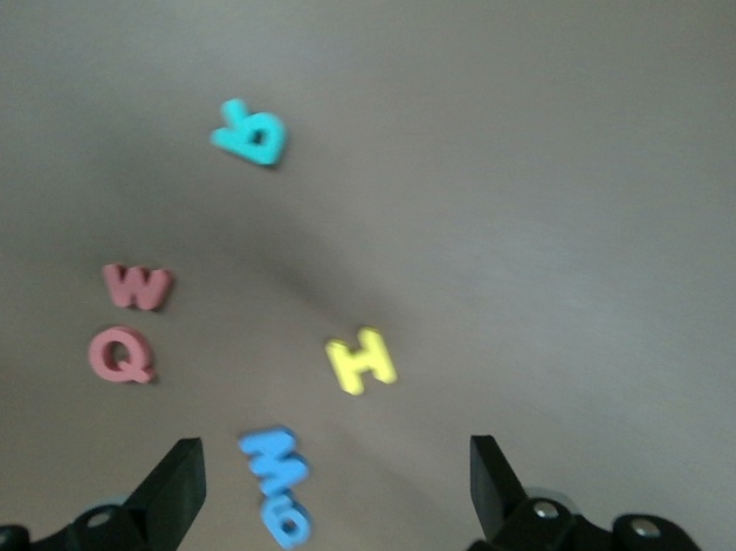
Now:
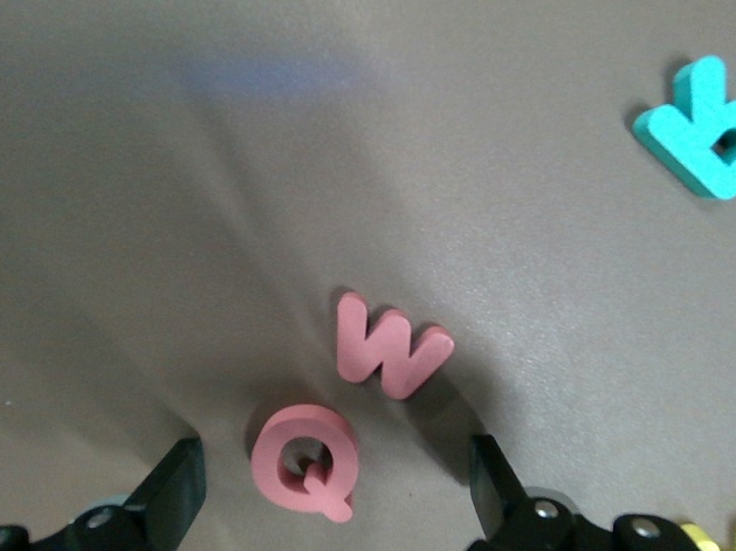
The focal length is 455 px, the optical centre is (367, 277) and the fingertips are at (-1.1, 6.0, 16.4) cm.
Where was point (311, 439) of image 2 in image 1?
[115, 342]
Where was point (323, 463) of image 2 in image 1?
[125, 353]
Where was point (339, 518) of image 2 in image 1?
[142, 380]
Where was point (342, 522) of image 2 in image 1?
[144, 382]
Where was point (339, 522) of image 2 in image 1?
[143, 382]
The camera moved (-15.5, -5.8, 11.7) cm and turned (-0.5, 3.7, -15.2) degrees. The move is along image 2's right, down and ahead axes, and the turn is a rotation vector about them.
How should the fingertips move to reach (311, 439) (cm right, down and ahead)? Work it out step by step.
In image 1: (115, 342)
Lens distortion: small
Without the rotation = (115, 342) rotated by (0.5, -3.7, 15.2) degrees = (67, 266)
Parallax in x = 67 - 311 = -244 px
Pixels from centre = 67 - 367 = -300 px
Depth = (focal length * move right - pixels from centre * move ahead) / parallax = (455 * (-15.5) - (-300) * 11.7) / (-244) = (-7052.5 - (-3510)) / (-244) = -3542.5 / (-244) = 14.5 cm
Right of the camera = (x - centre x) * depth / focal length = (311 - 367) * 14.5 / 455 = -1.8 cm
Down from the camera = (y - centre y) * depth / focal length = (439 - 277) * 14.5 / 455 = 5.2 cm
From the fingertips = (right, down, depth) - fingertips = (-1.8, 5.2, 14.5) - (-1.1, 6.0, 16.4) = (-0.7, -0.8, -1.9) cm
Between the fingers? yes
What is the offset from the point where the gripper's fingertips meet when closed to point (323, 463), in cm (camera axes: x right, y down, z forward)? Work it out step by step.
In image 1: (125, 353)
Lens distortion: small
Without the rotation = (125, 353) rotated by (0.5, -3.7, 15.2) degrees = (75, 279)
Parallax in x = 75 - 323 = -248 px
Pixels from centre = 75 - 367 = -292 px
Depth = (focal length * move right - pixels from centre * move ahead) / parallax = (455 * (-15.5) - (-292) * 11.7) / (-248) = (-7052.5 - (-3416.4)) / (-248) = -3636.1 / (-248) = 14.7 cm
Right of the camera = (x - centre x) * depth / focal length = (323 - 367) * 14.7 / 455 = -1.4 cm
Down from the camera = (y - centre y) * depth / focal length = (463 - 277) * 14.7 / 455 = 6.0 cm
From the fingertips = (right, down, depth) - fingertips = (-1.4, 6.0, 14.7) - (-1.1, 6.0, 16.4) = (-0.3, 0.0, -1.7) cm
Between the fingers? yes
